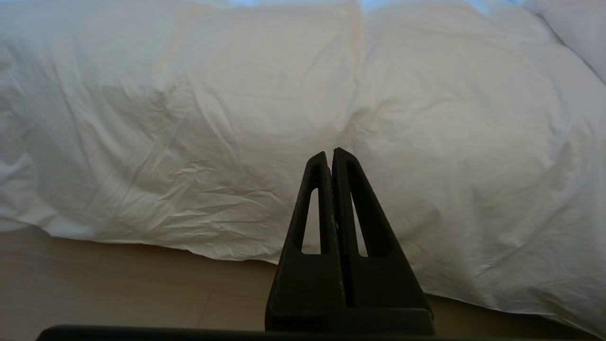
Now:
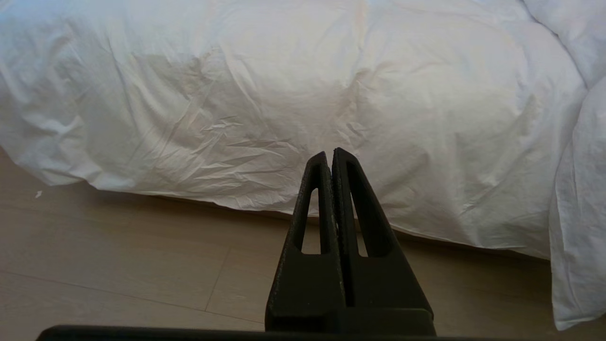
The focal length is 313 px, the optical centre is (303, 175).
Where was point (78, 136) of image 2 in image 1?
[26, 177]
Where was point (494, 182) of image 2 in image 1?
[518, 242]
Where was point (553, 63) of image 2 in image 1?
[590, 102]
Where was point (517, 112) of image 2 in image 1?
[548, 162]
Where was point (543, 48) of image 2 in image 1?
[575, 80]
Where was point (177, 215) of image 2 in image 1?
[153, 253]
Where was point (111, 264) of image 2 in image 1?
[74, 316]
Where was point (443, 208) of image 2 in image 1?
[455, 269]
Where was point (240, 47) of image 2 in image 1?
[213, 78]
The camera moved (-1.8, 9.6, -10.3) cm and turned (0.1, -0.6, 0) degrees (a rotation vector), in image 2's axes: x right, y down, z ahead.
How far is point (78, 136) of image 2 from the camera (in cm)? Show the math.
Same point in image 1: (26, 177)
Lens distortion: small
With the camera's turn undone = (26, 177) rotated by (-0.1, 0.6, 0) degrees = (32, 178)
Disparity in x = 32 - 78 = -46 px
Pixels from centre = 32 - 303 = -271 px
Depth = (focal length * move right - pixels from centre * move ahead) / disparity = (313 * (-1.8) - (-271) * (-10.3)) / (-46) = (-563.4 - 2791.3) / (-46) = -3354.7 / (-46) = 72.9 cm
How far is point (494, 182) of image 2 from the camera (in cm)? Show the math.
Same point in image 1: (518, 242)
Lens distortion: small
With the camera's turn undone = (518, 242) rotated by (-0.1, 0.6, 0) degrees = (523, 243)
Disparity in y = 243 - 182 = 61 px
Pixels from centre = 243 - 175 = 68 px
Depth = (focal length * move down - pixels from centre * move ahead) / disparity = (313 * 9.6 - 68 * (-10.3)) / 61 = (3004.8 - (-700.4)) / 61 = 3705.2 / 61 = 60.7 cm
